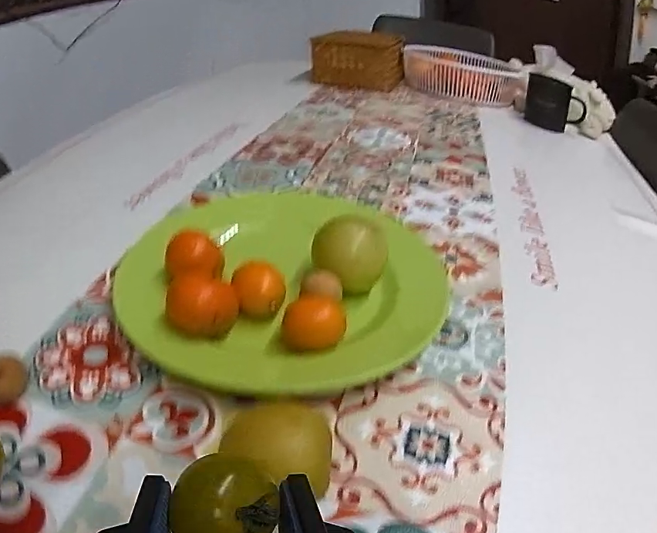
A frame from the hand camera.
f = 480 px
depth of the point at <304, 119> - 68.0 cm
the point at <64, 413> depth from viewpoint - 22.2 cm
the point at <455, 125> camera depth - 71.9 cm
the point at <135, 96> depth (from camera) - 148.5 cm
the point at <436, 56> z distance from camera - 98.4 cm
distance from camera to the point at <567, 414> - 25.1 cm
